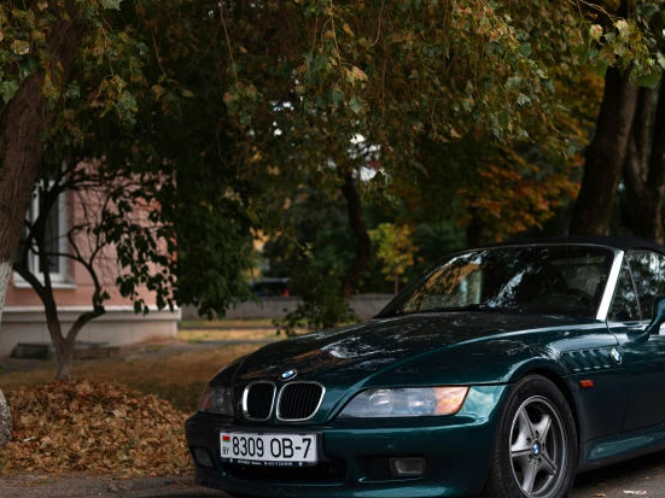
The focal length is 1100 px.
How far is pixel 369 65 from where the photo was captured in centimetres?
801

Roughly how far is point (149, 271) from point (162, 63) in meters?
2.50

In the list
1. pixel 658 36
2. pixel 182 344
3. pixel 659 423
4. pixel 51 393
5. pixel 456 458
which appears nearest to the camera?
pixel 456 458

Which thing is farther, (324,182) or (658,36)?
(658,36)

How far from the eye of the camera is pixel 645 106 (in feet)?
50.8

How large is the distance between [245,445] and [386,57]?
4178mm

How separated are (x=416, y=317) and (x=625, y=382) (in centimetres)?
125

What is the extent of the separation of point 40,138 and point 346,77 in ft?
8.80

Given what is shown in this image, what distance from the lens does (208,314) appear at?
506 inches

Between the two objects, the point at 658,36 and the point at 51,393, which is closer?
the point at 51,393

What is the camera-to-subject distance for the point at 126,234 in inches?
491

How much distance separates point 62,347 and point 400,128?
5.43 m

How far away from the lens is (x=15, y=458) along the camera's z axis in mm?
7677

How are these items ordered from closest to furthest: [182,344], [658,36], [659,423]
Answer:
[659,423] → [658,36] → [182,344]

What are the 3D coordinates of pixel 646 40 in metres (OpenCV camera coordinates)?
(2.04, -1.36, 7.13)

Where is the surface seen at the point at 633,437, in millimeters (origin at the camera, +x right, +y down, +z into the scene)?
(1696, 1063, 6172)

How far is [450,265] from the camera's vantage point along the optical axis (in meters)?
7.16

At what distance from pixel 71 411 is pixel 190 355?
12.4 metres

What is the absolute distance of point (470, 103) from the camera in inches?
293

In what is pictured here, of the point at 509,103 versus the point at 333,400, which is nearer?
the point at 333,400

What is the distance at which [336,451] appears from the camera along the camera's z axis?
511 centimetres

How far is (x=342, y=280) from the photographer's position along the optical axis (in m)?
17.7

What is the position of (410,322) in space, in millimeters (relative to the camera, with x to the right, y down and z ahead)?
(447, 419, 6271)
